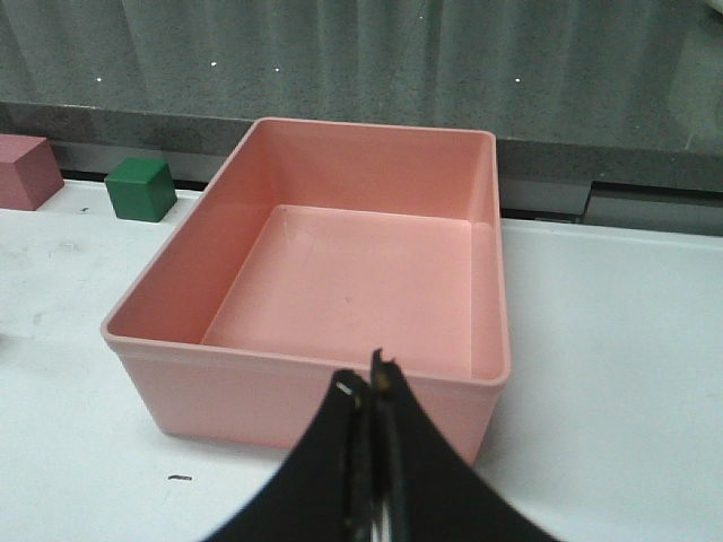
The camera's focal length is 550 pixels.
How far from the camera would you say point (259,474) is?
368 mm
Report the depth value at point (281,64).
714 mm
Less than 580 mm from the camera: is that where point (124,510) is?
yep
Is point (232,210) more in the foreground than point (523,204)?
yep
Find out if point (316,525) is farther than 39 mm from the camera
yep
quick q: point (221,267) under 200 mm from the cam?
nope
